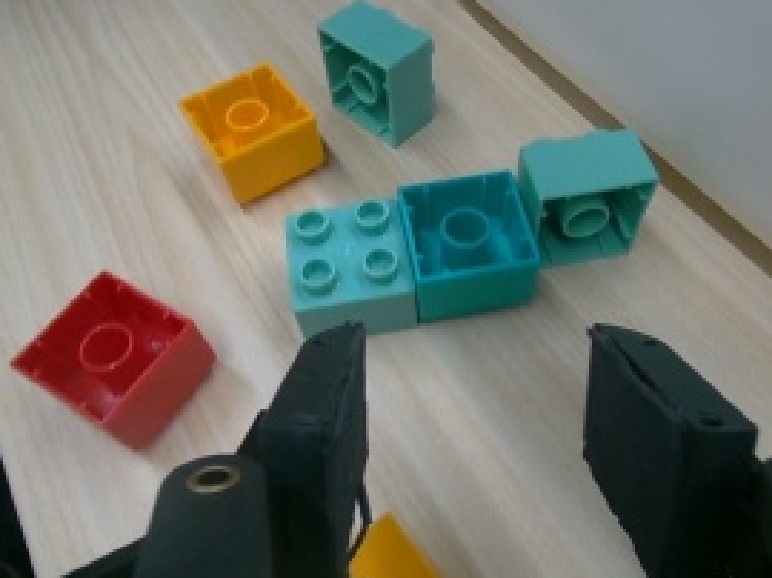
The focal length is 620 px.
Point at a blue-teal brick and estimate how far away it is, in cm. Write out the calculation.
Position in the image: (470, 236)
Opposite edges: (461, 177), (483, 310)
Apparent span = √((483 - 461)² + (310 - 177)²) = 135 px
Actual span ≈ 3.6 cm
Depth = focal length × actual span / apparent span = 620 × 3.6 / 135 = 16.5 cm
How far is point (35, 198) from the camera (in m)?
0.201
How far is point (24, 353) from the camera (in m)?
0.147
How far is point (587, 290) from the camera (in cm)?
17.7
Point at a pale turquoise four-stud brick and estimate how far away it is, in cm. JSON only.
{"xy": [378, 50], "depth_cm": 18.4}
